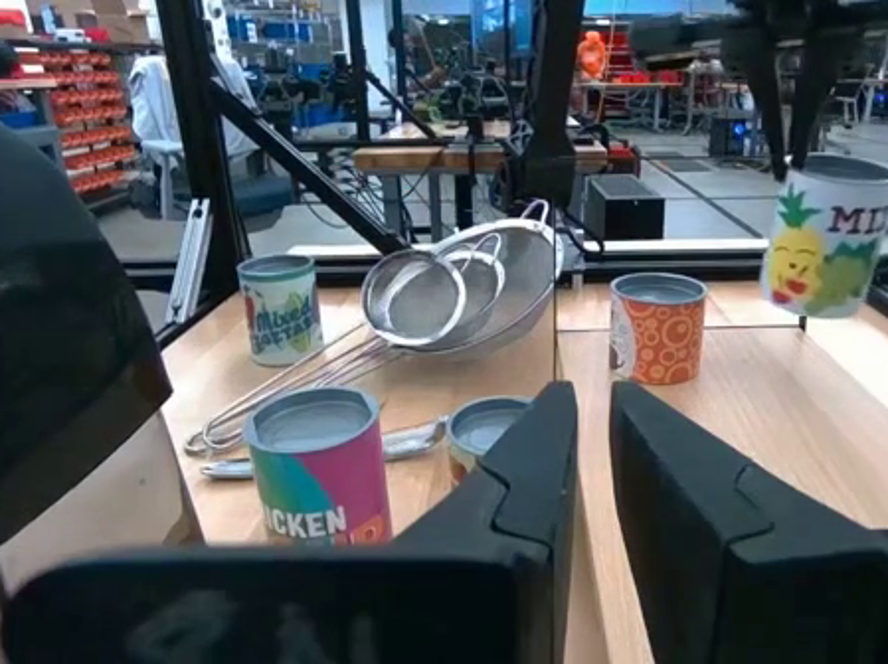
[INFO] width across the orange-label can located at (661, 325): 62 mm.
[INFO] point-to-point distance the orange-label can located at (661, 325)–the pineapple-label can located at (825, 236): 113 mm.
